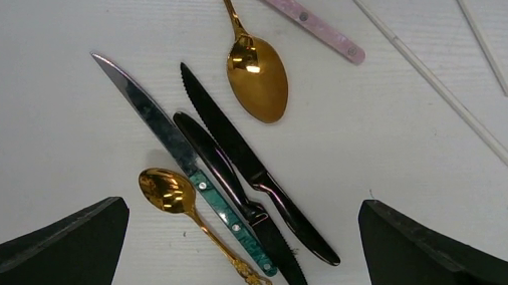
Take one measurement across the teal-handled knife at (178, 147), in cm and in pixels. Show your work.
Actual size ≈ 22.1 cm
Endpoints: (111, 61), (276, 272)
Size in pixels = sqrt((276 - 111)^2 + (272 - 61)^2) = 268 px
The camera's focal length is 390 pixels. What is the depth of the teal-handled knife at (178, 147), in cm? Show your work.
Depth = focal length * actual size / size in pixels = 390 * 22.1 / 268 = 32.2 cm
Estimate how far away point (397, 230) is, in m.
0.110
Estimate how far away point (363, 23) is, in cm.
30.3
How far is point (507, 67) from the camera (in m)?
0.317
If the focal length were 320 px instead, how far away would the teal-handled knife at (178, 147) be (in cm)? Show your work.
Depth = focal length * actual size / size in pixels = 320 * 22.1 / 268 = 26.4 cm
